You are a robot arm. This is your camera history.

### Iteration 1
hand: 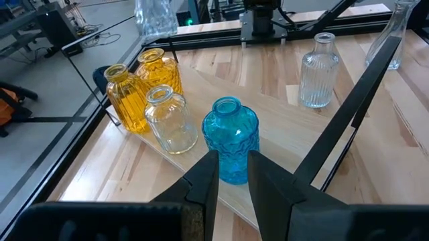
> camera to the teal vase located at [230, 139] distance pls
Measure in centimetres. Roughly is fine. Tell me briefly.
It's roughly 22 centimeters from the lens.
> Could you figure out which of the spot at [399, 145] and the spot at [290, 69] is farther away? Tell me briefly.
My answer is the spot at [290, 69].
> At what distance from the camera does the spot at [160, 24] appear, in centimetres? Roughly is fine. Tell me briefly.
The camera is 38 centimeters from the spot at [160, 24].
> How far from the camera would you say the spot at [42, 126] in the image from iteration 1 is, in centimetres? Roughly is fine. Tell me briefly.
Looks like 197 centimeters.
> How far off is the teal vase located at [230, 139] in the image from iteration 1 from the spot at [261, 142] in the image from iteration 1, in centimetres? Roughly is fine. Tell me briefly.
That's roughly 11 centimeters.

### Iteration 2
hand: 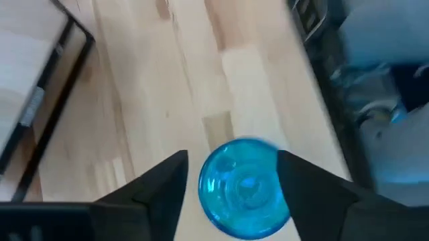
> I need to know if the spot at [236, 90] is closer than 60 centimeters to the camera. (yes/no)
Yes.

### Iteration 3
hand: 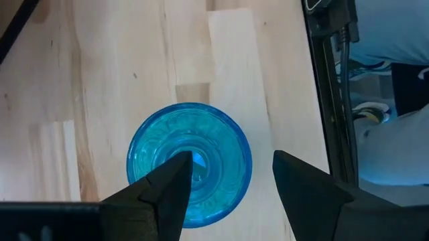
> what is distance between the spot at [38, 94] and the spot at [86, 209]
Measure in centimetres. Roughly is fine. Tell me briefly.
It comes to 20 centimeters.
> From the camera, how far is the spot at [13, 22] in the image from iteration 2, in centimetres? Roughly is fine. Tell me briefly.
21 centimeters or so.

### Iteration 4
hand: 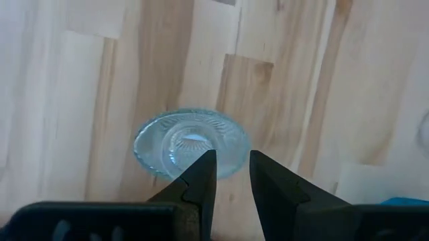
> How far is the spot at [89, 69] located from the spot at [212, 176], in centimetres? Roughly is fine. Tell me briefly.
About 15 centimeters apart.

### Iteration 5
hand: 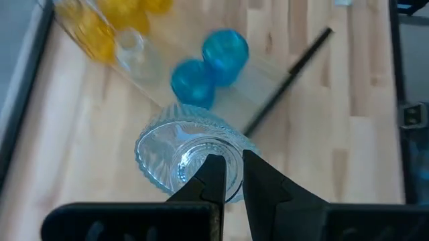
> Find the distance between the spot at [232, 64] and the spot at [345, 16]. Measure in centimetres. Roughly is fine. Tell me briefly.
The distance is about 35 centimeters.
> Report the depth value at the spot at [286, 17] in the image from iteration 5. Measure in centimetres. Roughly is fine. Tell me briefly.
Roughly 47 centimeters from the viewpoint.

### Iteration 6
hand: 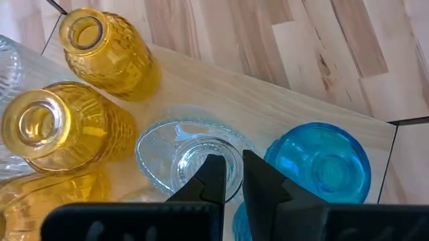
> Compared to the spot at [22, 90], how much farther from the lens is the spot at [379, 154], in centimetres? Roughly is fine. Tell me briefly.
Just about 7 centimeters.
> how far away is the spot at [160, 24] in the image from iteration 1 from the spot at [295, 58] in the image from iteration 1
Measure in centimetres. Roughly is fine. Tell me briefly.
About 34 centimeters.
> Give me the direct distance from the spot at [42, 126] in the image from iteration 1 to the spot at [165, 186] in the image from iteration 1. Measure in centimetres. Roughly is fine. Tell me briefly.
That's roughly 221 centimeters.
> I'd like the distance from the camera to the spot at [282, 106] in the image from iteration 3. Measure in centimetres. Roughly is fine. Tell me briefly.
19 centimeters.
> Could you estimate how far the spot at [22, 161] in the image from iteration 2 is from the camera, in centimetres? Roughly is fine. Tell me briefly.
23 centimeters or so.
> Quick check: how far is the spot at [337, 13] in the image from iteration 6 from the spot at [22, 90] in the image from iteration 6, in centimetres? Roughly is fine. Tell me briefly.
Close to 36 centimeters.
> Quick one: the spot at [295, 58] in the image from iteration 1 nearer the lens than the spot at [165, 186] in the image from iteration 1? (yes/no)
No.
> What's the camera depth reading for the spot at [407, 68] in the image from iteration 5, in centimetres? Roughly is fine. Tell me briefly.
Roughly 45 centimeters from the viewpoint.
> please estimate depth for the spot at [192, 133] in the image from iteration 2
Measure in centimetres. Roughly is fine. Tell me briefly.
About 24 centimeters from the camera.
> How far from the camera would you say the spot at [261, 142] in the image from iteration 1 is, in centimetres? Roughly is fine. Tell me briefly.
Looks like 32 centimeters.
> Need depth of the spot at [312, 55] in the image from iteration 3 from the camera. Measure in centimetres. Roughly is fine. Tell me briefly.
Roughly 20 centimeters.
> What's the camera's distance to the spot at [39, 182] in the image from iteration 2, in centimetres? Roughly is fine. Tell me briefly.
It's about 23 centimeters away.
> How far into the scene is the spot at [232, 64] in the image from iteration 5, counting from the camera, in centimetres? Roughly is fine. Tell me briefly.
It's roughly 31 centimeters from the lens.
